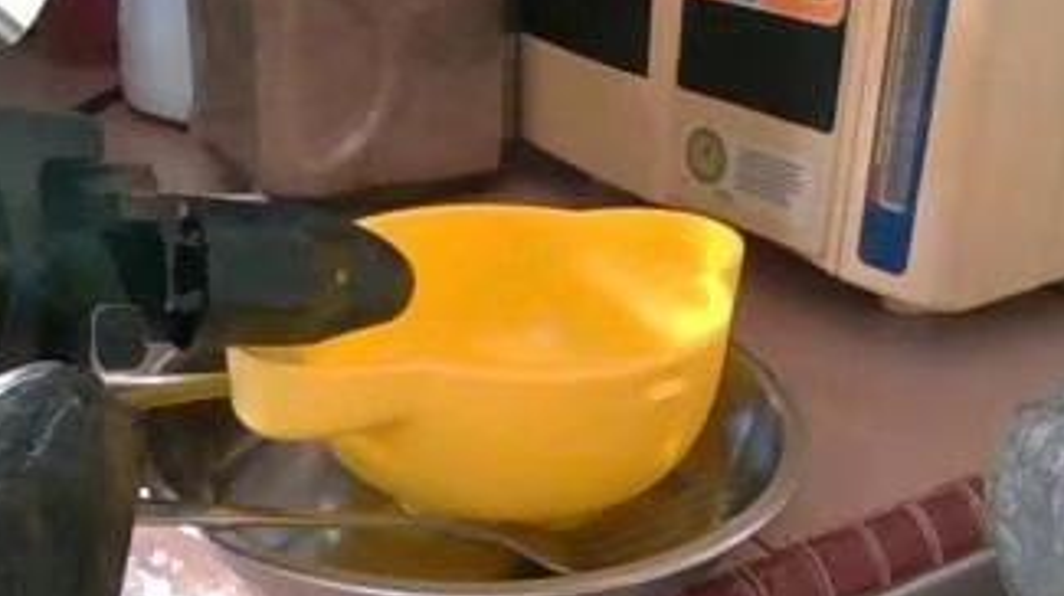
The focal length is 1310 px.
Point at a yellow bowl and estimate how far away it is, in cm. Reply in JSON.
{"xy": [597, 302], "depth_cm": 36.5}
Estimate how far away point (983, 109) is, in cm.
37.6
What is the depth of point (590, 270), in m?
0.365
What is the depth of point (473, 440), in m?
0.280
